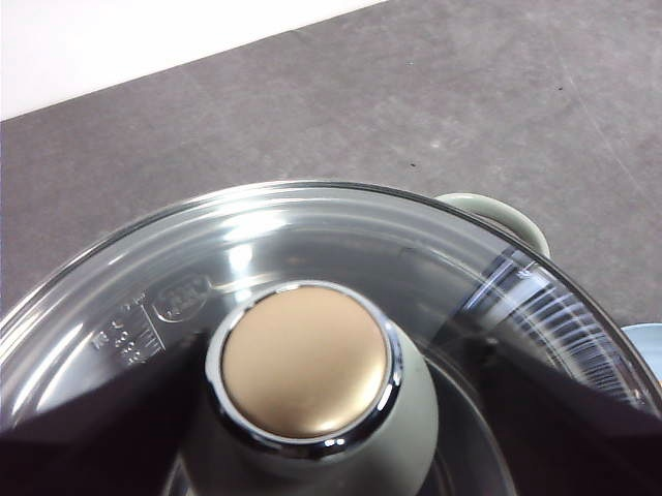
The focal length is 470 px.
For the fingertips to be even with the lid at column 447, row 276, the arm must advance eighty millimetres.
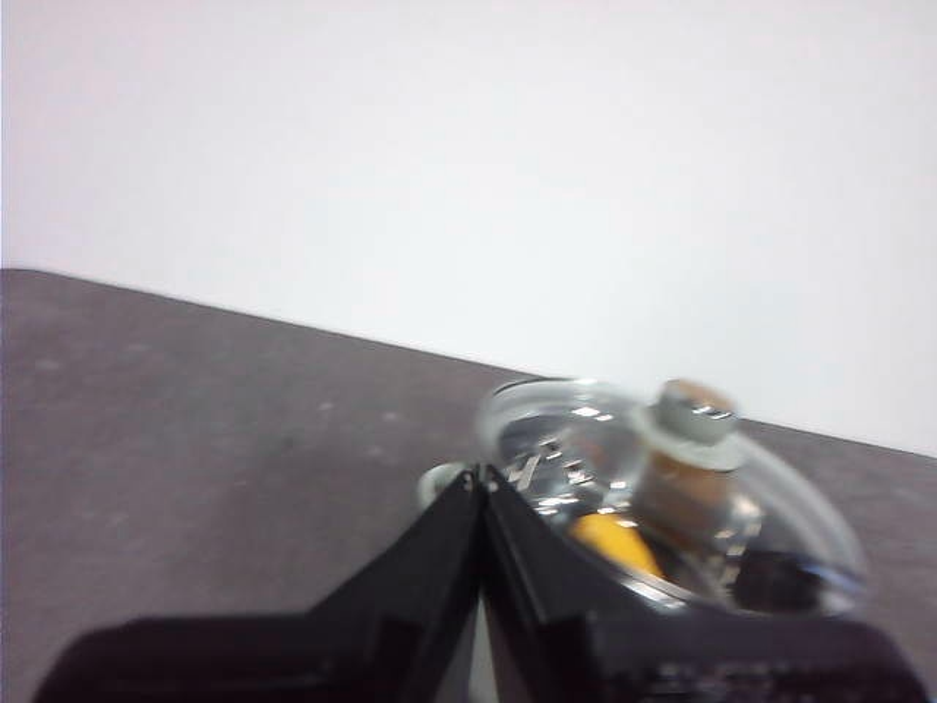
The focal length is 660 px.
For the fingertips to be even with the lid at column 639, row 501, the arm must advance three hundred eleven millimetres.
